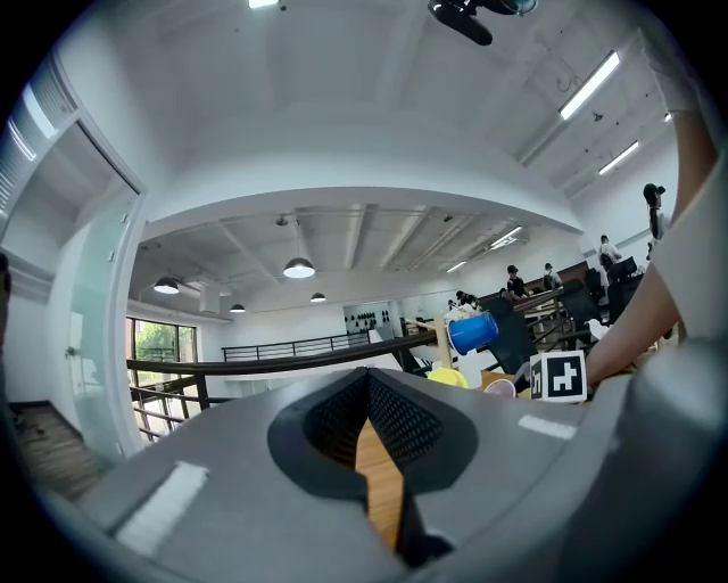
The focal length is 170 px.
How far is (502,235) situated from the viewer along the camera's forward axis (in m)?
4.681

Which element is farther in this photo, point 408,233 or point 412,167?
point 408,233

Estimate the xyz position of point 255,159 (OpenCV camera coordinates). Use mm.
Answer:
(-952, -1089, 1129)

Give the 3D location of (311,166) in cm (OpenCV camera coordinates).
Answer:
(-44.2, -96.3, 118.7)

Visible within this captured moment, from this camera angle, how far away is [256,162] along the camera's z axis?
3.690 feet

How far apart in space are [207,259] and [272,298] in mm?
2769

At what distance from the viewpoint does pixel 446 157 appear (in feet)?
5.115

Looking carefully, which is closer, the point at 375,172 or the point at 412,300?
the point at 375,172

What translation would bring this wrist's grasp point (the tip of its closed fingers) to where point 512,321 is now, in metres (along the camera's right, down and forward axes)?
(1.086, 0.212, 0.934)

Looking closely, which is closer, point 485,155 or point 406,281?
point 485,155

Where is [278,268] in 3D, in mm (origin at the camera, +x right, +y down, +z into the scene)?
(-2880, -596, 5260)

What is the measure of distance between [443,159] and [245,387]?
30.054 ft

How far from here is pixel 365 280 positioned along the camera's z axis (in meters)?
6.833

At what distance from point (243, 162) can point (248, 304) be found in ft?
19.798

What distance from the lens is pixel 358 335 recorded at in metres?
6.560

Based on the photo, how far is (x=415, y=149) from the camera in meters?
1.488

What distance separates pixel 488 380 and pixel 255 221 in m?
4.130

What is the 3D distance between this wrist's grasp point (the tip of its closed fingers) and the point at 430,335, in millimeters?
1075

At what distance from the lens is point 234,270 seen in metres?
4.561

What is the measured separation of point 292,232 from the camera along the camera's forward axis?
12.457ft

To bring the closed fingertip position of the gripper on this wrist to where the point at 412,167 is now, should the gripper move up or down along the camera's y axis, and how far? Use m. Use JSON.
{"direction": "up", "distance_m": 1.150}

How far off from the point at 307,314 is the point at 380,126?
19.689 feet

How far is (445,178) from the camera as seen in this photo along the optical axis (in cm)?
143.5

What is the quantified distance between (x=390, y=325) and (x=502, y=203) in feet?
19.348

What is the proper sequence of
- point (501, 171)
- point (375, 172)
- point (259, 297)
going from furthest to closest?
point (259, 297) → point (501, 171) → point (375, 172)

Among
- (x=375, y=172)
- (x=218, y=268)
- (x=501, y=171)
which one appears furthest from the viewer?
(x=218, y=268)

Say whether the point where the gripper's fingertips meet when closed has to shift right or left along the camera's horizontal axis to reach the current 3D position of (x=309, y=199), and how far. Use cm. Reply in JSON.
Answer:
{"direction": "left", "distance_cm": 45.1}
